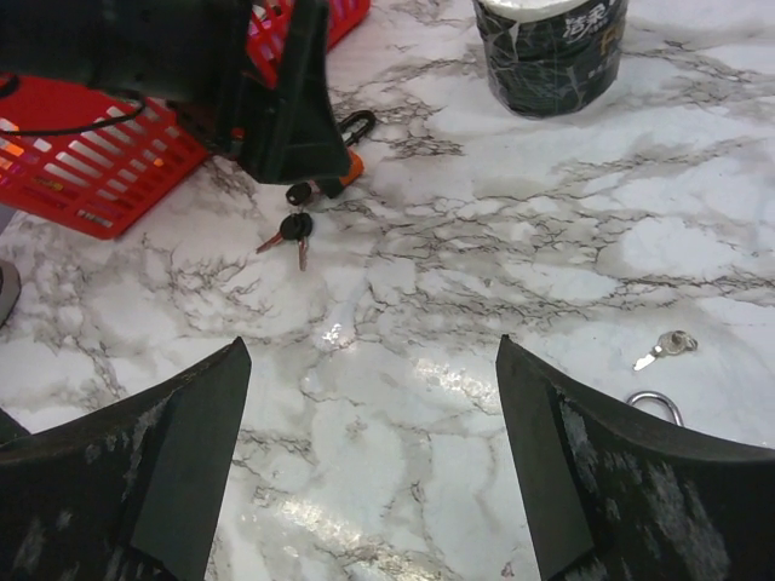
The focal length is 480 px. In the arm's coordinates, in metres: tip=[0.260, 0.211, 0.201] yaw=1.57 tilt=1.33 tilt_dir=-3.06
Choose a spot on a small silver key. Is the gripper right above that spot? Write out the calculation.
Small silver key: pixel (676, 341)
Where the gripper would land: (480, 440)
Gap right in the picture ≈ 0.125 m
Gap up in the picture ≈ 0.049 m
Picture right, in the arm's axes = (cos(yaw), sin(yaw)) = (cos(1.57), sin(1.57)) = (0.001, 1.000)
Picture up, in the arm's axes = (-sin(yaw), cos(yaw)) = (-1.000, 0.001)
Move = gap right * picture right + gap up * picture up = 0.125 * (0.001, 1.000) + 0.049 * (-1.000, 0.001) = (-0.049, 0.125) m
New position = tip + move = (0.260, 0.211) + (-0.049, 0.125) = (0.211, 0.336) m
Length of the move = sqrt((-0.049)^2 + 0.125^2) = 0.134 m
Lined up (within 0.02 m)? 0.134 >= 0.02, so no
